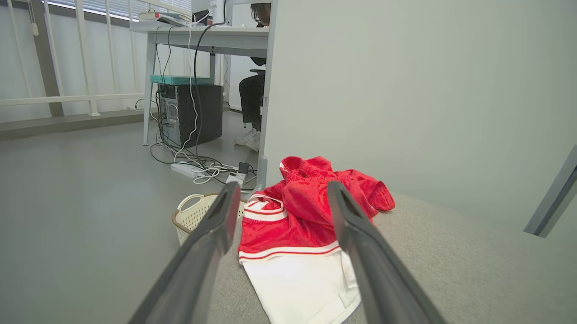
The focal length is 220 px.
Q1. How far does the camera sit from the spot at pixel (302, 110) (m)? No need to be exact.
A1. 0.88

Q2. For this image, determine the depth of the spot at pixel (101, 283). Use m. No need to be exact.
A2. 0.61

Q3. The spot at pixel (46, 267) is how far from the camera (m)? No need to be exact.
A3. 0.63

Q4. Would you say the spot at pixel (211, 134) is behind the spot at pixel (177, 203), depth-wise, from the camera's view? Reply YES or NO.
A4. YES.

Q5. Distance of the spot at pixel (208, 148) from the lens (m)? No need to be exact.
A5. 1.82

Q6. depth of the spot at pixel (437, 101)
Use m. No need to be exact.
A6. 0.66

